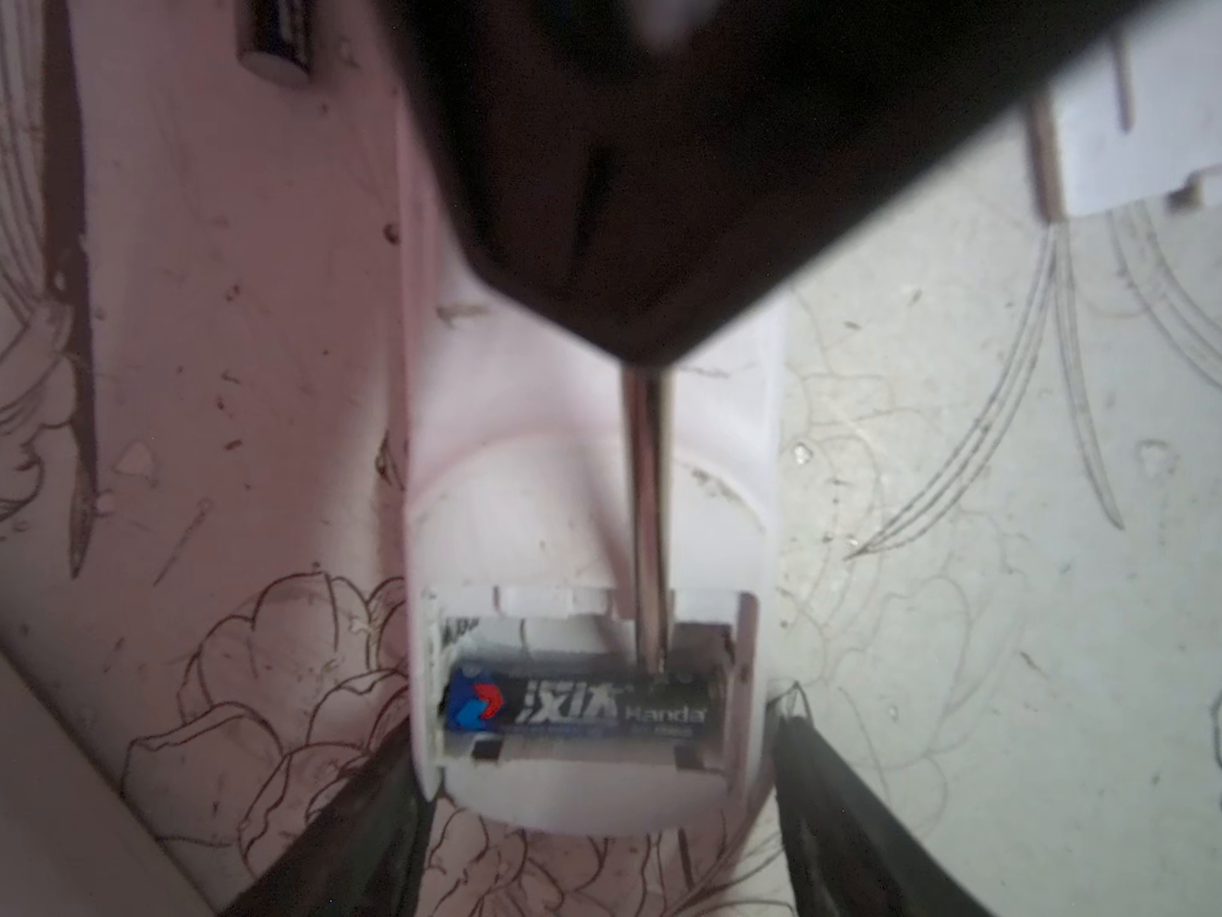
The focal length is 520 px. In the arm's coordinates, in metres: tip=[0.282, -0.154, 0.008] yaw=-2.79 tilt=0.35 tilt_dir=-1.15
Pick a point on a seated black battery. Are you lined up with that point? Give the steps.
Seated black battery: at (582, 708)
Spot straight below the gripper: (599, 746)
Error right in the image ≈ -0.002 m
Error up in the image ≈ 0.011 m
Image right, in the arm's axes = (cos(yaw), sin(yaw)) = (cos(-2.79), sin(-2.79)) = (-0.939, -0.344)
Image up, in the arm's axes = (-sin(yaw), cos(yaw)) = (0.344, -0.939)
Move = error right × image right + error up × image up = -0.002 × (-0.939, -0.344) + 0.011 × (0.344, -0.939) = (0.006, -0.010) m
Target = tip + move = (0.282, -0.154) + (0.006, -0.010) = (0.288, -0.164) m
Distance to move = √(0.006² + (-0.010)²) = 0.012 m
Lined up (within 0.02 m)? 0.012 < 0.02, so yes
